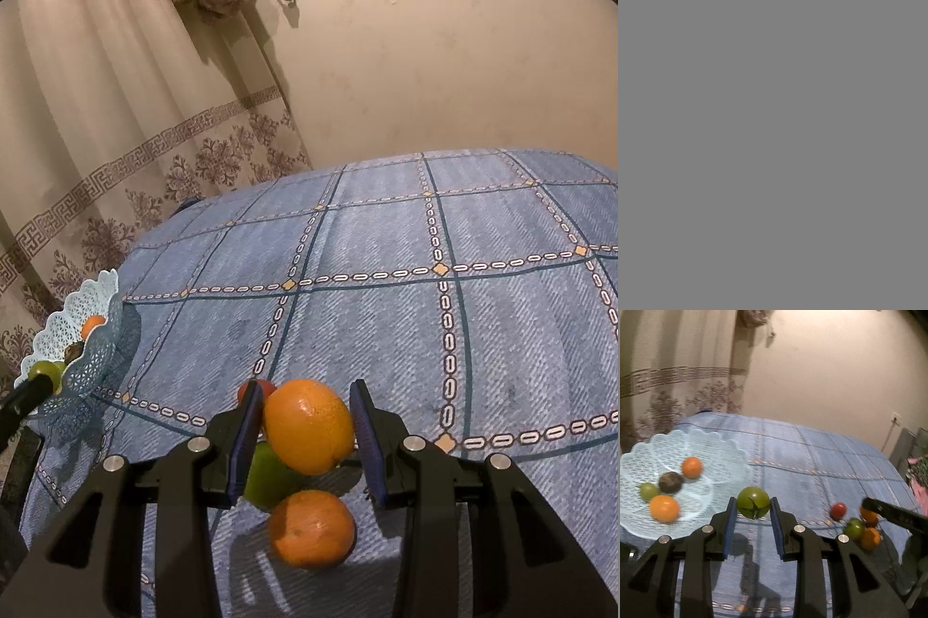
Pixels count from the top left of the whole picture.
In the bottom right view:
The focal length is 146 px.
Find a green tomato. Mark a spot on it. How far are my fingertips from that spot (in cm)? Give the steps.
Where the fingertips would meet: at (752, 503), depth ≈ 13.1 cm
Green tomato: at (753, 503), depth ≈ 11.3 cm
Ahead = object depth − fingertip depth = 11.3 − 13.1 = -1.8 cm
Right of the fingertips ≈ 0.1 cm
Down from the fingertips ≈ -0.5 cm
Total distance = √(ahead² + right² + down²) = √((-1.8)² + 0.1² + (-0.5)²) = 1.9 cm
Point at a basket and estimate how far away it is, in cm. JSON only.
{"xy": [635, 462], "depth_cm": 19.3}
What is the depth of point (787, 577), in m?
0.133
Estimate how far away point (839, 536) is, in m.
0.064
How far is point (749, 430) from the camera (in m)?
0.410
